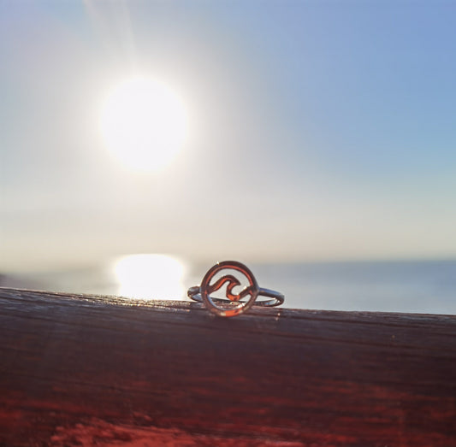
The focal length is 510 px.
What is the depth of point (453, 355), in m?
0.074
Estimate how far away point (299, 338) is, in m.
0.078
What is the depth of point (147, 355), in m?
0.074
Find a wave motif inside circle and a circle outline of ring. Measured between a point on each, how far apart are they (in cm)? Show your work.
Wave motif inside circle: at (230, 287), depth ≈ 11.0 cm
Circle outline of ring: at (238, 308), depth ≈ 9.0 cm
Gap across the image ≈ 0.2 cm
Depth gap = 11.0 - 9.0 = 2.0 cm
Straight-line distance = √(gap across the image² + depth gap²) = √(0.2² + 2.0²) = 2.0 cm
